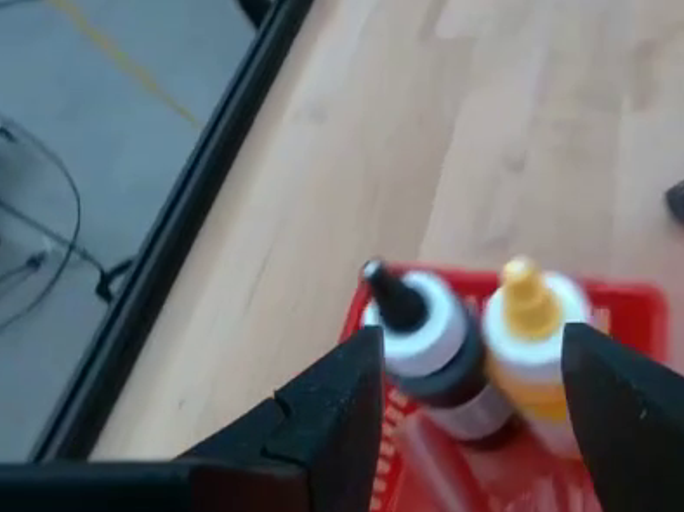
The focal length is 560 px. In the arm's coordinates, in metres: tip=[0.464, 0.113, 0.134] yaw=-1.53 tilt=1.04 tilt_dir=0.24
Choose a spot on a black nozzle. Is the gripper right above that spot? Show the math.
Black nozzle: at (403, 309)
Spot straight below the gripper: (562, 496)
Offset right in the picture ≈ -0.023 m
Offset up in the picture ≈ 0.025 m
Picture right, in the arm's axes = (cos(yaw), sin(yaw)) = (cos(-1.53), sin(-1.53)) = (0.041, -0.999)
Picture up, in the arm's axes = (-sin(yaw), cos(yaw)) = (0.999, 0.041)
Move = offset right * picture right + offset up * picture up = -0.023 * (0.041, -0.999) + 0.025 * (0.999, 0.041) = (0.024, 0.024) m
Target = tip + move = (0.464, 0.113) + (0.024, 0.024) = (0.488, 0.137) m
Length of the move = sqrt(0.024^2 + 0.024^2) = 0.034 m
Lined up (within 0.02 m)? 0.034 >= 0.02, so no
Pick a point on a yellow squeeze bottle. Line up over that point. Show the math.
Yellow squeeze bottle: at (539, 301)
Spot straight below the gripper: (562, 496)
Offset right in the picture ≈ 0.013 m (measured in the arm's xy plane; from this camera angle, the point appears left of the landing spot)
Offset up in the picture ≈ 0.018 m
Picture right, in the arm's axes = (cos(yaw), sin(yaw)) = (cos(-1.53), sin(-1.53)) = (0.041, -0.999)
Picture up, in the arm's axes = (-sin(yaw), cos(yaw)) = (0.999, 0.041)
Move = offset right * picture right + offset up * picture up = 0.013 * (0.041, -0.999) + 0.018 * (0.999, 0.041) = (0.019, -0.012) m
Target = tip + move = (0.464, 0.113) + (0.019, -0.012) = (0.483, 0.101) m
Length of the move = sqrt(0.019^2 + (-0.012)^2) = 0.022 m
Lined up already (within 0.02 m)? 0.022 >= 0.02, so no
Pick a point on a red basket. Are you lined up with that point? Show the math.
Red basket: at (631, 308)
Spot straight below the gripper: (562, 496)
Offset right in the picture ≈ 0.037 m
Offset up in the picture ≈ 0.044 m
Picture right, in the arm's axes = (cos(yaw), sin(yaw)) = (cos(-1.53), sin(-1.53)) = (0.041, -0.999)
Picture up, in the arm's axes = (-sin(yaw), cos(yaw)) = (0.999, 0.041)
Move = offset right * picture right + offset up * picture up = 0.037 * (0.041, -0.999) + 0.044 * (0.999, 0.041) = (0.045, -0.035) m
Target = tip + move = (0.464, 0.113) + (0.045, -0.035) = (0.509, 0.078) m
Length of the move = sqrt(0.045^2 + (-0.035)^2) = 0.057 m
Lined up (within 0.02 m)? 0.057 >= 0.02, so no
